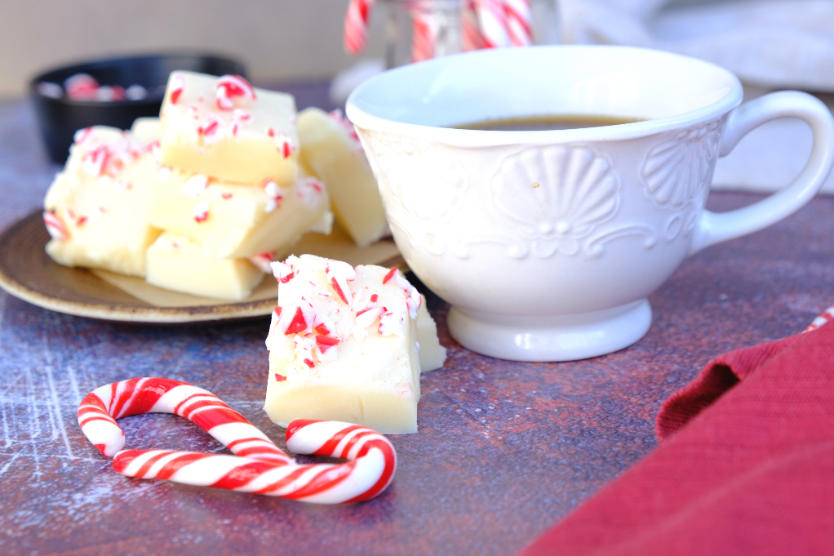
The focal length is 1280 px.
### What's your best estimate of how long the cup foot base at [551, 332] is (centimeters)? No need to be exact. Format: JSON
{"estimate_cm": 5}

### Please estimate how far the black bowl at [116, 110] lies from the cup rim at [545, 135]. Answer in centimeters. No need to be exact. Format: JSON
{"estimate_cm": 23}

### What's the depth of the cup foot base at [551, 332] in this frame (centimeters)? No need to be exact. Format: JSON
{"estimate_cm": 34}

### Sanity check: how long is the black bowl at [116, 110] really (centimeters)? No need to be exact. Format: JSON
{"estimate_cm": 8}

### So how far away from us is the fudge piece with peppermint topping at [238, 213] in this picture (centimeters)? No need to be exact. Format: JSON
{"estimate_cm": 35}

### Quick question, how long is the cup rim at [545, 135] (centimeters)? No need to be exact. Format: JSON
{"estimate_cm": 9}

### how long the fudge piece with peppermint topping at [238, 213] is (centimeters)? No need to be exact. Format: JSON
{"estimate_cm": 5}

